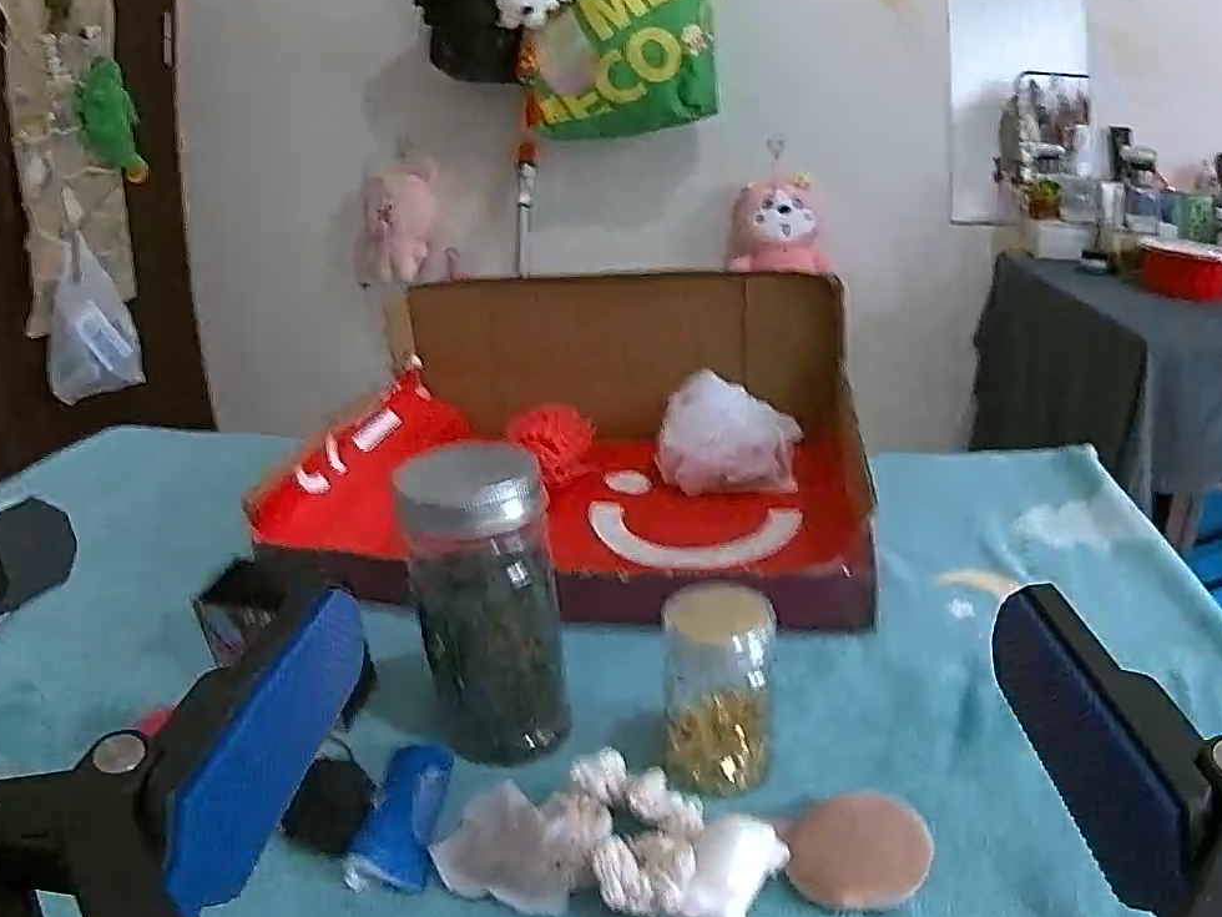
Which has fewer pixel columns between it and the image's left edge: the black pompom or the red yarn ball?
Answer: The black pompom.
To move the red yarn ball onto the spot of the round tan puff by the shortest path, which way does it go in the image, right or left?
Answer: Right.
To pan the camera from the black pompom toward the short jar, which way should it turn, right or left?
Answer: Right.
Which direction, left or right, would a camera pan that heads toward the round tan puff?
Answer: Right.
